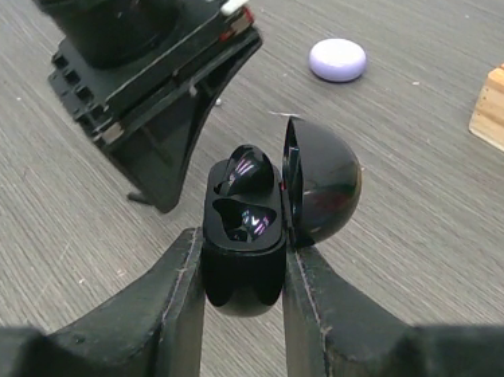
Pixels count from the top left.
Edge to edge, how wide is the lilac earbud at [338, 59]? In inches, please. Around 1.9 inches across.
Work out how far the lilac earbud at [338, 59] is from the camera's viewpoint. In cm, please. The depth is 44.4 centimeters.
